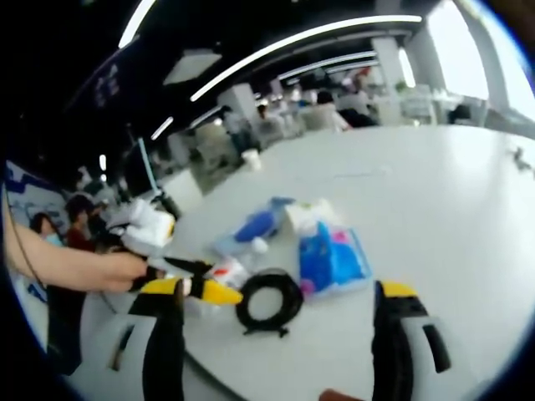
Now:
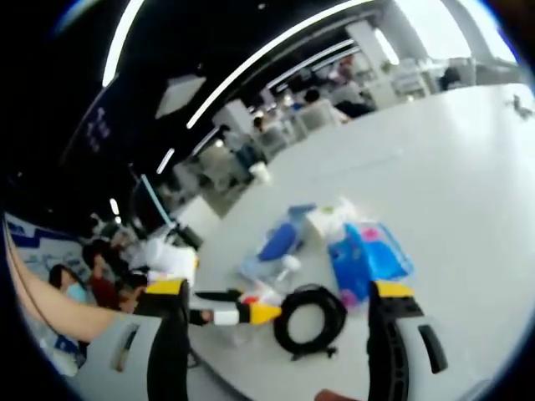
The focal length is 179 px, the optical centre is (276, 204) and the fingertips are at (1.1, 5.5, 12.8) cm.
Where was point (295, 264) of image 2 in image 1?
[265, 248]
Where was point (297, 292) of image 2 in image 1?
[263, 274]
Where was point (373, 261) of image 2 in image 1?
[336, 260]
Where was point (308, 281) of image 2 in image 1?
[274, 266]
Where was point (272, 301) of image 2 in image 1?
[238, 277]
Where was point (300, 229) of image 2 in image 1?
[277, 218]
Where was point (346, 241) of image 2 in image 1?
[316, 238]
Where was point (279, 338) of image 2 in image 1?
[239, 313]
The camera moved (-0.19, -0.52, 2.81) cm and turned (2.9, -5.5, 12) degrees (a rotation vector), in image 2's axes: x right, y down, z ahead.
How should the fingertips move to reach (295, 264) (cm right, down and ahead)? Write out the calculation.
In image 1: (265, 248)
Lens distortion: small
With the camera's turn undone = (265, 248) rotated by (-2.9, 5.5, -12) degrees = (293, 257)
Disparity in y = 257 − 264 = -7 px, too small to triangulate
Depth by eye ≈ 28.5 cm
Right of the camera ≈ 3.2 cm
Down from the camera ≈ 10.0 cm
Offset = (right, down, depth) − fingertips = (3.2, 10.0, 28.5) − (1.1, 5.5, 12.8) = (2.1, 4.5, 15.7) cm
Would the fingertips close on that exact spot? no
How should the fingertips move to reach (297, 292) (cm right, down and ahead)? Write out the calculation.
In image 1: (263, 274)
Lens distortion: small
With the camera's turn undone = (263, 274) rotated by (-2.9, 5.5, -12) degrees = (296, 284)
Disparity in y = 284 − 292 = -8 px, too small to triangulate
Depth by eye ≈ 25.7 cm
Right of the camera ≈ 3.3 cm
Down from the camera ≈ 14.0 cm
Offset = (right, down, depth) − fingertips = (3.3, 14.0, 25.7) − (1.1, 5.5, 12.8) = (2.2, 8.5, 12.9) cm
Would the fingertips close on that exact spot? no
